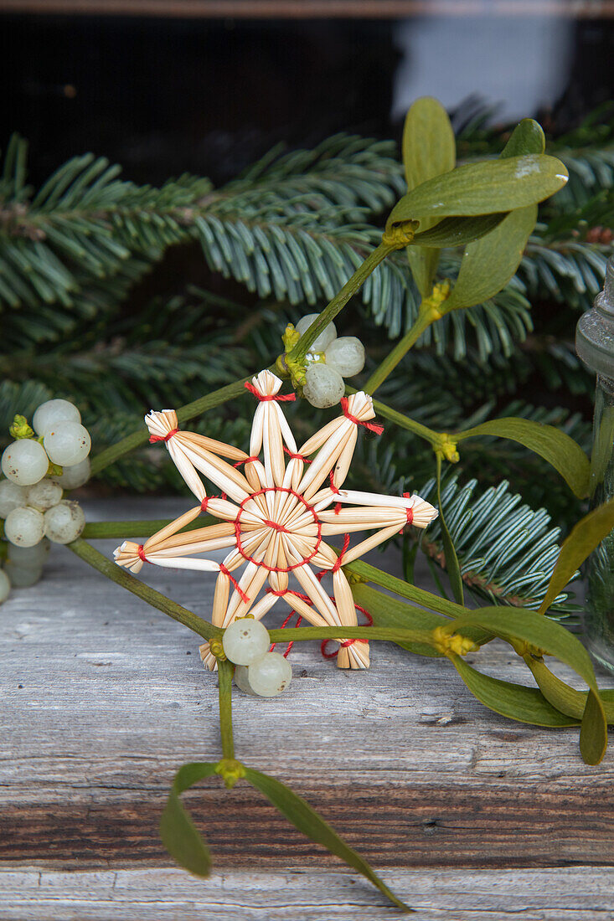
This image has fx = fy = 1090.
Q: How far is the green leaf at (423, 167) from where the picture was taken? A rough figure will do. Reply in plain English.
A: Maybe 24 centimetres.
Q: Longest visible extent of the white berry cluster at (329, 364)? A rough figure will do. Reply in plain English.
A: Probably 2 centimetres.
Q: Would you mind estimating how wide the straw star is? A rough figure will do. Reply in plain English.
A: Roughly 6 centimetres.
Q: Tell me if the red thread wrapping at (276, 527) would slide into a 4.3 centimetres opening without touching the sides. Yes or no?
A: yes
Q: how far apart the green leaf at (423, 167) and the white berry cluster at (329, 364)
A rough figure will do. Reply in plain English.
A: ~5 centimetres
